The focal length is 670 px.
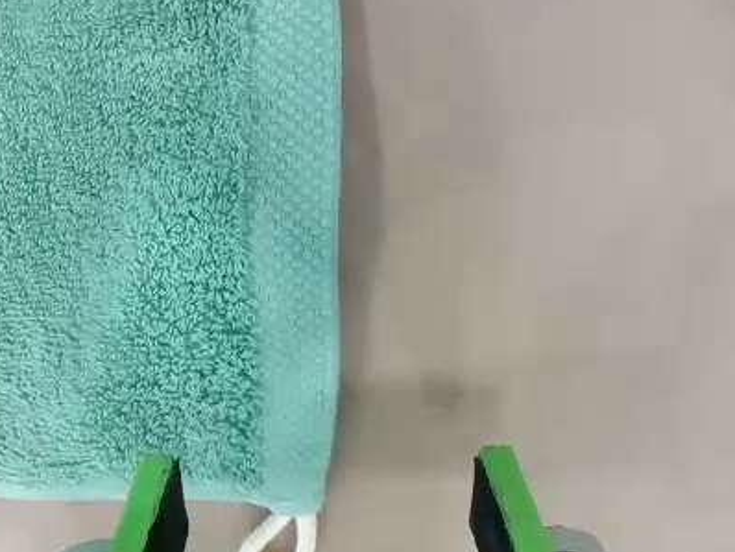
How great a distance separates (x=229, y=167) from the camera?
142mm

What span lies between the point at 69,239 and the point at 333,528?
0.334ft

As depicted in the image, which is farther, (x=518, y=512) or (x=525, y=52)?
(x=525, y=52)

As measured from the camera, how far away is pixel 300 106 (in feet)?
0.46

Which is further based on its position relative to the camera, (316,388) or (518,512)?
(316,388)

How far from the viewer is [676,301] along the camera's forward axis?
0.16 meters

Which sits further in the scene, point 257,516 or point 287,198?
point 257,516

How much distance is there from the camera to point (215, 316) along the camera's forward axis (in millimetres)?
151

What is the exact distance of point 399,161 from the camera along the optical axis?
14.5 cm

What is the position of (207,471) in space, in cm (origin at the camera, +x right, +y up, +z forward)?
(-4.1, -5.0, 16.4)

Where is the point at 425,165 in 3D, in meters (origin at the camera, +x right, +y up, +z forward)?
(0.013, 0.024, 0.145)

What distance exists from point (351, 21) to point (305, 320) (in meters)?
0.07

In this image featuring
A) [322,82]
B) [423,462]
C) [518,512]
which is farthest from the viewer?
[423,462]

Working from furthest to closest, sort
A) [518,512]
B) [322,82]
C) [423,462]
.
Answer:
[423,462] → [322,82] → [518,512]

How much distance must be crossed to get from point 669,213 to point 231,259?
0.10 m

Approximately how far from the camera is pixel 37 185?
14.3cm

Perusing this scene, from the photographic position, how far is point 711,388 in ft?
0.54

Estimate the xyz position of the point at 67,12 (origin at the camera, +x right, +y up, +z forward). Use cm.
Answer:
(-6.6, 6.0, 13.1)

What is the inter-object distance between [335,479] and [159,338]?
0.06m

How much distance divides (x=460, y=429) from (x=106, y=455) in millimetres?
92

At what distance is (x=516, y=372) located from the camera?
160 mm

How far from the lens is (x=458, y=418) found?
0.535 feet

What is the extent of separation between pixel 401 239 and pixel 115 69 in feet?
0.25
